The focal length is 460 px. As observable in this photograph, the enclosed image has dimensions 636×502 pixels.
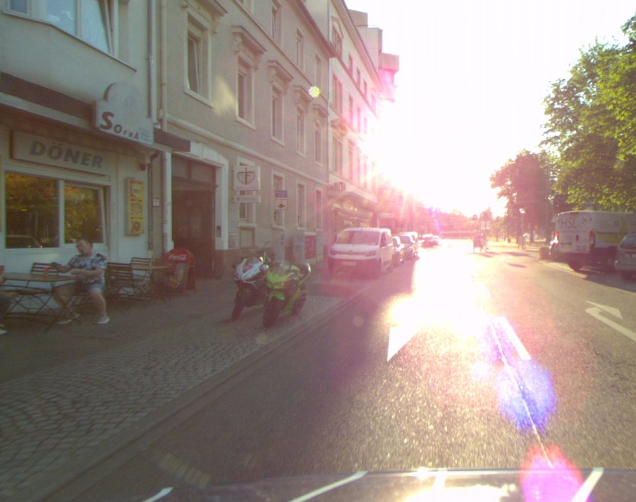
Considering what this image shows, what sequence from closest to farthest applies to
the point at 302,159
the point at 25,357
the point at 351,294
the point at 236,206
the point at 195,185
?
the point at 25,357, the point at 351,294, the point at 195,185, the point at 236,206, the point at 302,159

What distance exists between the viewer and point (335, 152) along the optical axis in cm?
2894

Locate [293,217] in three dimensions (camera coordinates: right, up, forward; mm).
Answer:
(-824, 1503, 21311)

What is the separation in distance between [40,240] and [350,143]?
22618 mm

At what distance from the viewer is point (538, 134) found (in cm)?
4322

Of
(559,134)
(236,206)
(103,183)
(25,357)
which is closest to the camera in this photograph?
(25,357)

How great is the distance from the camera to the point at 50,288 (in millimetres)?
8481

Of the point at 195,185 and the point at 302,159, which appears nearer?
the point at 195,185

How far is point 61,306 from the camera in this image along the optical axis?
340 inches

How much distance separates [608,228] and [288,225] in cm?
1298

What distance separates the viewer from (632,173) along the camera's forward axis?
51.5 ft

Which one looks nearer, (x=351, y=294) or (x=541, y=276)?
(x=351, y=294)

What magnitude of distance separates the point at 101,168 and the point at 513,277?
13.0 metres

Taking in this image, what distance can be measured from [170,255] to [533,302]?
27.9 ft

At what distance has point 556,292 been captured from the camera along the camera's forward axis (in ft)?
38.2

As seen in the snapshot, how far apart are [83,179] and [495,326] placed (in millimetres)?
8383

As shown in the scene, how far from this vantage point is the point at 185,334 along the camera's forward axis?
8.56 meters

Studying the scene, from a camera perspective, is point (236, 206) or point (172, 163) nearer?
point (172, 163)

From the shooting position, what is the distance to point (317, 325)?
8902 mm

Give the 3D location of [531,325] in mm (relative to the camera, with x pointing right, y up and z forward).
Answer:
(3898, -1395, 7768)

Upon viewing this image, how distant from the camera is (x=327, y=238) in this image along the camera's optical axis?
26541mm

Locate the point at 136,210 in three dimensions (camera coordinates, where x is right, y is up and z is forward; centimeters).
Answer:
(-375, 90, 1160)

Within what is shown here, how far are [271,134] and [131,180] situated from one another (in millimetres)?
8309
